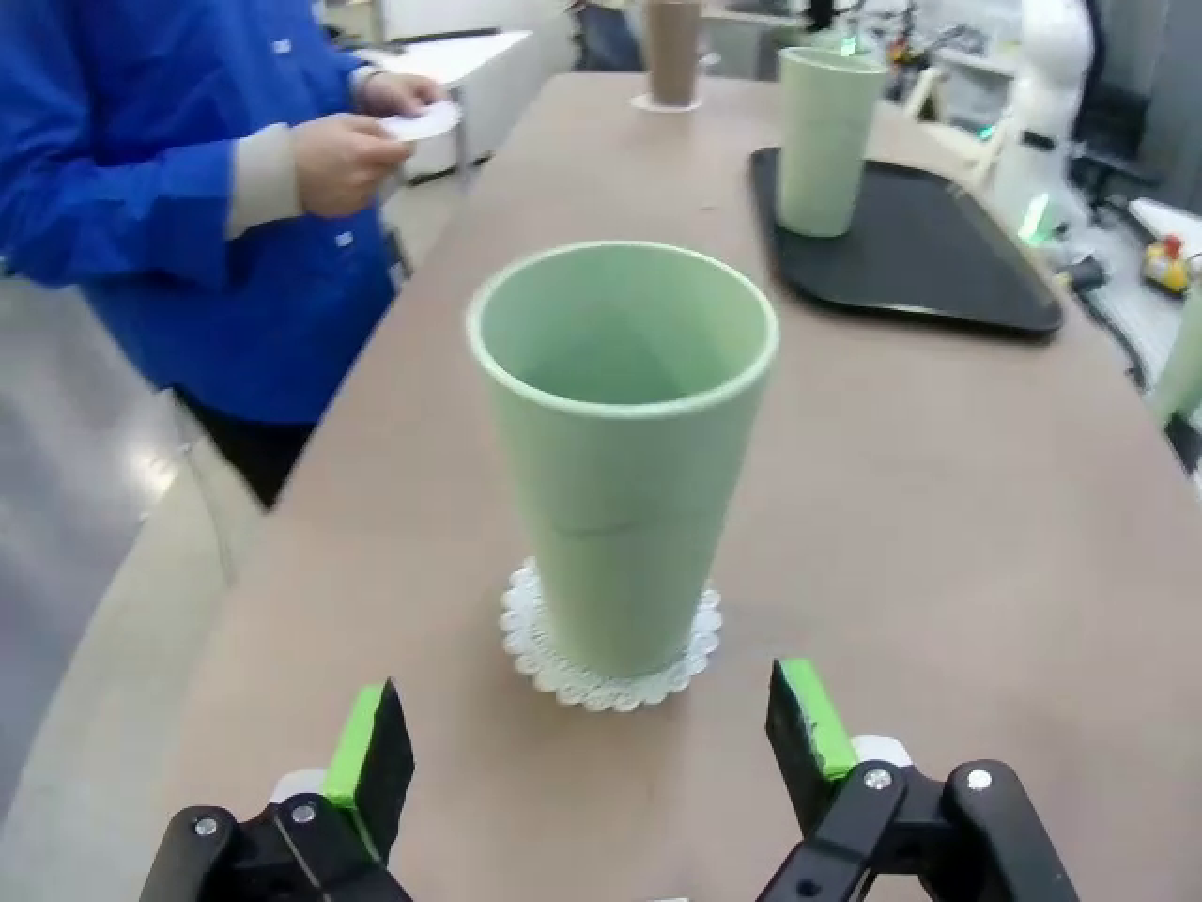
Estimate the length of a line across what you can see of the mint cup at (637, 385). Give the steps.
Actual span ≈ 12.5 cm
Edge pixels: (597, 243), (698, 599)
Apparent span = sqrt((698 - 597)^2 + (599 - 243)^2) = 370 px
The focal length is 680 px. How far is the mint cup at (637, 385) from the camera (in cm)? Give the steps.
Depth = focal length * actual span / apparent span = 680 * 12.5 / 370 = 23.0 cm
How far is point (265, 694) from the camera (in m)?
0.263
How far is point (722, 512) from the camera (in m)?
0.205
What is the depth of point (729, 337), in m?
0.200
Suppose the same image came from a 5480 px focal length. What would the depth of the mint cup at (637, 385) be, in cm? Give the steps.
Depth = focal length * actual span / apparent span = 5480 * 12.5 / 370 = 185.1 cm
